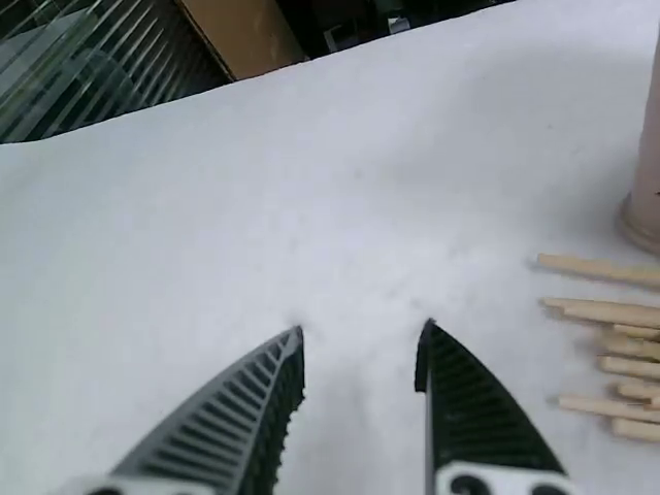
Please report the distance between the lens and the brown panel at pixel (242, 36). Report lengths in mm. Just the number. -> 958
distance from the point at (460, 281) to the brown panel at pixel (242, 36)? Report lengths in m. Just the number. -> 0.901
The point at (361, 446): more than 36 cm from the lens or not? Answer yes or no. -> No.
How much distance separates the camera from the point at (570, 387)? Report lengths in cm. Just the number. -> 16.9
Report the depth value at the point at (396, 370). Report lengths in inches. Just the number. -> 7.8
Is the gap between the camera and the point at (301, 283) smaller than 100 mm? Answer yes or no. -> No.
